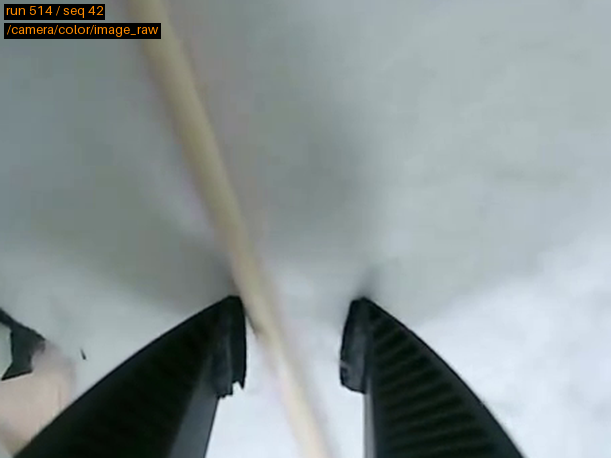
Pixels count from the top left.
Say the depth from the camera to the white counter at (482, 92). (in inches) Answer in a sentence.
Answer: In this image, the depth of the white counter at (482, 92) is roughly 4.4 inches.
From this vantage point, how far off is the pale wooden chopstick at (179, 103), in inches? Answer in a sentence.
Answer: The distance from the camera to the pale wooden chopstick at (179, 103) is 4.7 inches.
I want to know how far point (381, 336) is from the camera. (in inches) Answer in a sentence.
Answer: Point (381, 336) has a depth from the camera of 4.9 inches.
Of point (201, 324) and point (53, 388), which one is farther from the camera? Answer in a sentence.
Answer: Between point (53, 388) and point (201, 324), the one lying at greater depth is point (53, 388).
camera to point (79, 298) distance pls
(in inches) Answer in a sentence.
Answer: The photo places point (79, 298) at a depth of 5.9 inches.
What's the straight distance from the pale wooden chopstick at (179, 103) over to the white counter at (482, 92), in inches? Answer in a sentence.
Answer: The direct distance between the pale wooden chopstick at (179, 103) and the white counter at (482, 92) works out to 2.2 inches.
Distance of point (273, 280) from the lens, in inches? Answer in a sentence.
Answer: The range from the camera to point (273, 280) is 5.6 inches.
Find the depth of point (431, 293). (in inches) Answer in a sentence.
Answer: In camera coordinates, point (431, 293) has a depth of 5.4 inches.
